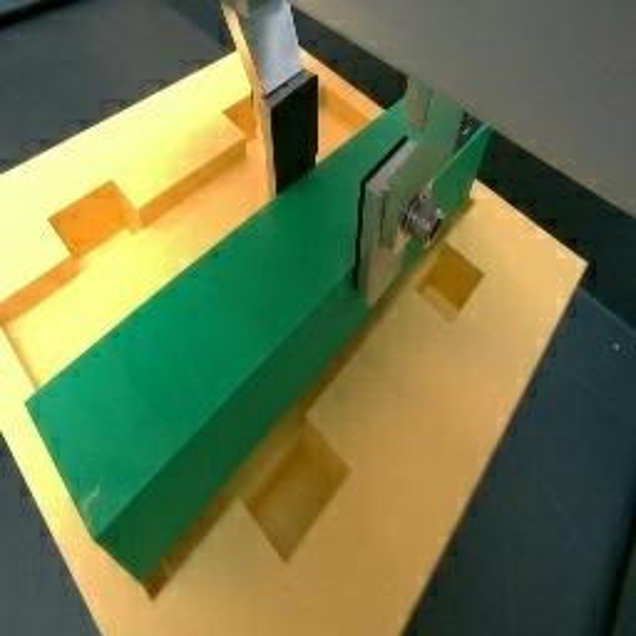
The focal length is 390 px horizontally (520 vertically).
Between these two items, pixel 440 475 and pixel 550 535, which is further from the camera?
pixel 550 535

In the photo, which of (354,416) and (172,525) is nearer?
(172,525)

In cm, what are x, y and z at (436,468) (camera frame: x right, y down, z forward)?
(4.5, 4.1, 14.0)

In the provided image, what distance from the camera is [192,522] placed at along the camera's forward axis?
0.413 feet

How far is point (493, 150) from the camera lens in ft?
0.886

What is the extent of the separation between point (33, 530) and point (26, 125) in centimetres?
23.3

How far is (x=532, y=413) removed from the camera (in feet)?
0.711

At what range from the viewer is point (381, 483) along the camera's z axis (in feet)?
0.448

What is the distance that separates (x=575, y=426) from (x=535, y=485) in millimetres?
42

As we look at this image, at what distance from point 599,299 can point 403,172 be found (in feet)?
0.732

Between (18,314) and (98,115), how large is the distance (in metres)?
0.186

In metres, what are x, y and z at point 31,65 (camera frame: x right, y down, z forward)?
(-0.235, -0.159, 0.322)

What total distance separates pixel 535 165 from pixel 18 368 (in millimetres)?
296

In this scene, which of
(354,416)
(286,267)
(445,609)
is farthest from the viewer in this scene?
(445,609)

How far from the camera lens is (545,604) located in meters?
0.174

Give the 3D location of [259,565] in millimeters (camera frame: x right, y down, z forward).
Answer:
(-16, 58, 121)

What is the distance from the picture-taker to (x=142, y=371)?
105mm

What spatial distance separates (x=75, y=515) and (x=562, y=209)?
0.293m

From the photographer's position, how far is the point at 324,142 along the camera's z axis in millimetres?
238

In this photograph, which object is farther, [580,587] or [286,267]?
[580,587]

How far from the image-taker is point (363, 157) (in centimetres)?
15.8

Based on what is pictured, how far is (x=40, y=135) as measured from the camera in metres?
0.284

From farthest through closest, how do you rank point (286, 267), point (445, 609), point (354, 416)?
point (445, 609)
point (354, 416)
point (286, 267)
